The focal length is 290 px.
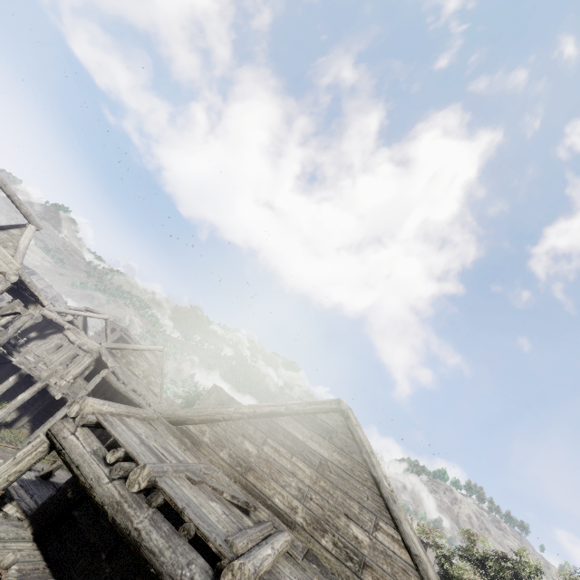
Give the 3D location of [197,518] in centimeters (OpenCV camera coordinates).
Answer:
(-150, 368, 467)

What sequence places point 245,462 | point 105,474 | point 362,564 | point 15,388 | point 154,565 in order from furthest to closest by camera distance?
point 15,388 > point 245,462 > point 362,564 > point 105,474 > point 154,565

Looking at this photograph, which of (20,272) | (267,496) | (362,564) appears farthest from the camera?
(20,272)

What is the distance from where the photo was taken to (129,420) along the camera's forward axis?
681 centimetres

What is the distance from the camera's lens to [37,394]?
58.7ft

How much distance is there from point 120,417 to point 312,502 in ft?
15.6

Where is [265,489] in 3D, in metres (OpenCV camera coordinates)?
(-0.56, 4.65, 6.75)

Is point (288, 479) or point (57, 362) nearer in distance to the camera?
point (288, 479)

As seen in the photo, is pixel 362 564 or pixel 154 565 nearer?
pixel 154 565

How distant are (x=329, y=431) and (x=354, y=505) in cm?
156

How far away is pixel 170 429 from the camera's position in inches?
302

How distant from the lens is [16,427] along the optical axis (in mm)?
16516

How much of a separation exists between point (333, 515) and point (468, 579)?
1091 centimetres

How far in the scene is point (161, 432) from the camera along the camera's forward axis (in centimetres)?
739

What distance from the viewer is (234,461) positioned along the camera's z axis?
7.25m

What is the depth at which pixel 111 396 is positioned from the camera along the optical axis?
71.2 feet

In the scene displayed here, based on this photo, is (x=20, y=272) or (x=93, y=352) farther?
(x=93, y=352)

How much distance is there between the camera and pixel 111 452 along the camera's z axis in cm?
543

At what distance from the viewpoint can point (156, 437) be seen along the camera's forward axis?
679 cm

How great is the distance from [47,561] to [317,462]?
5.86 meters

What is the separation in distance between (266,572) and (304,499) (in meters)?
2.10

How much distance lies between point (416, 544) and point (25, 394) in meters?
18.5

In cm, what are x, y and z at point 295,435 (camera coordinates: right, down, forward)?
(15, 373, 743)
